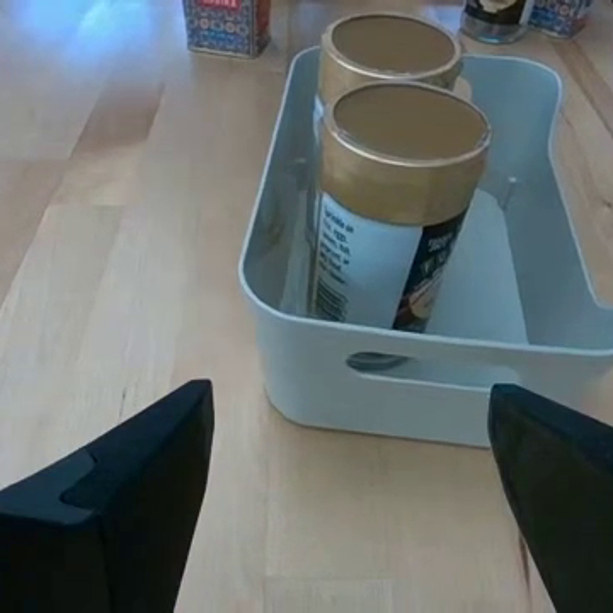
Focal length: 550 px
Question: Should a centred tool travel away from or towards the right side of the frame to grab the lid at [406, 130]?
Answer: towards

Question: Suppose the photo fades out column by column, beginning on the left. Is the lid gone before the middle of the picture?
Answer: no

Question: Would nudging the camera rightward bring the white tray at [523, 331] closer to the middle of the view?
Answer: yes

